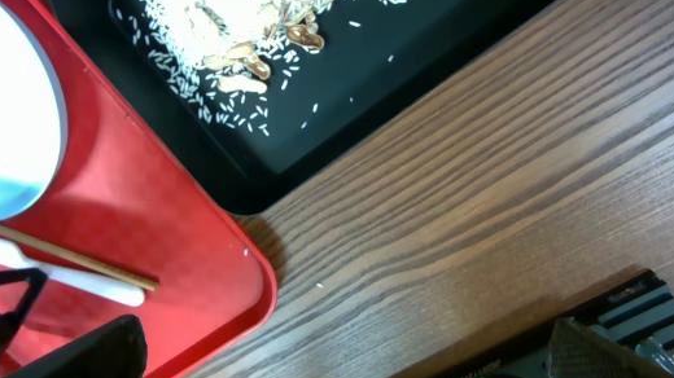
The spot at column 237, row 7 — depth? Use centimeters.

27.2 cm.

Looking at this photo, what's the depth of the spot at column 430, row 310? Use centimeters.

33.9 cm.

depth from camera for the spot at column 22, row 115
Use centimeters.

31.4 cm.

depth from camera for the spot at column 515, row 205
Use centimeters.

30.1 cm.

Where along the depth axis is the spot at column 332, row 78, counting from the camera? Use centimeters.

28.2 cm.

